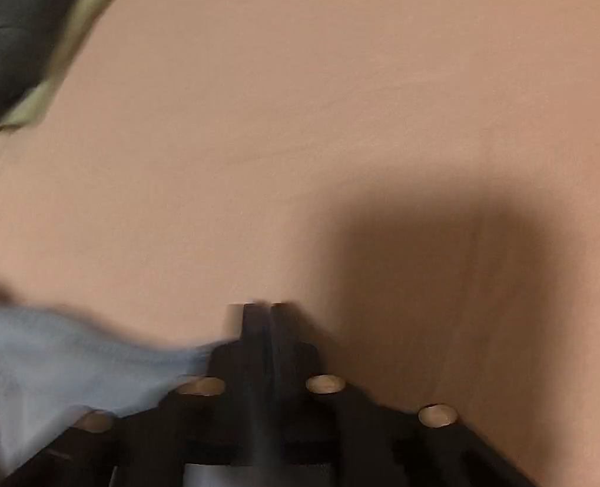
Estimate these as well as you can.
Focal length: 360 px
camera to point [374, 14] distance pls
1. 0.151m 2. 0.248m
1
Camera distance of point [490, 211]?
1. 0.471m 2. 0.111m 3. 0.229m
2
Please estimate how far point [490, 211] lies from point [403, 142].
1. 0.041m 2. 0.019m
1
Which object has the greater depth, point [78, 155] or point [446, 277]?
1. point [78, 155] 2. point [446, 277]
1
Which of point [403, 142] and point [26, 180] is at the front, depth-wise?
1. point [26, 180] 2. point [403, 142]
2
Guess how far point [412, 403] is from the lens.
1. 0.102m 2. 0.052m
1
